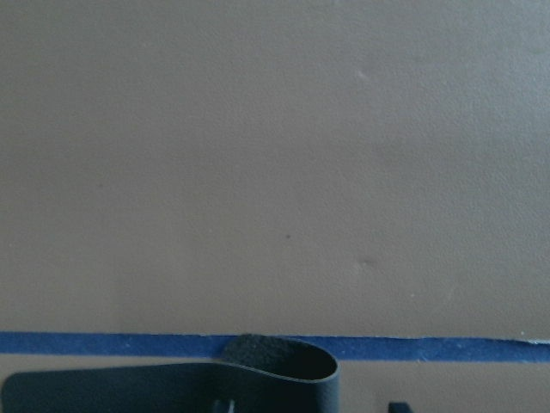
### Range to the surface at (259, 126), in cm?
around 16.0cm

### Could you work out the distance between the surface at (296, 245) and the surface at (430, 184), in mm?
around 58mm

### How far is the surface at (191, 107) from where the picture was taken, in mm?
around 161mm

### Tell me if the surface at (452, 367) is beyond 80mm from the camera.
yes

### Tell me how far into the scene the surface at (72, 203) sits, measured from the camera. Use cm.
around 16.8cm

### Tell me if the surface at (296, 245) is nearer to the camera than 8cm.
no

